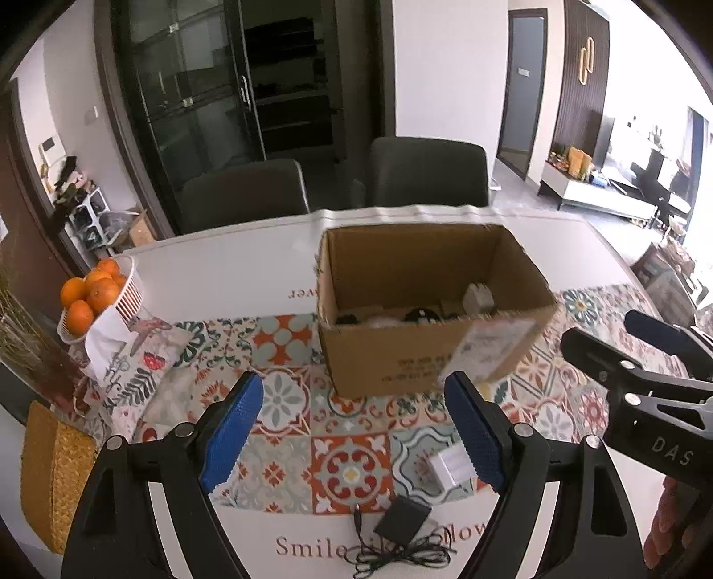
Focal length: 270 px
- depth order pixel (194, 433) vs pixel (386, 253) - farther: pixel (386, 253)
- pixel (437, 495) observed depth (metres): 0.25
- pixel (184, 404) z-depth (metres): 0.33
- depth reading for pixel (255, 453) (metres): 0.29
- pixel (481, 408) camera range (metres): 0.08
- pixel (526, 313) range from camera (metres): 0.22
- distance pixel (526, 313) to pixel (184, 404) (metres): 0.45
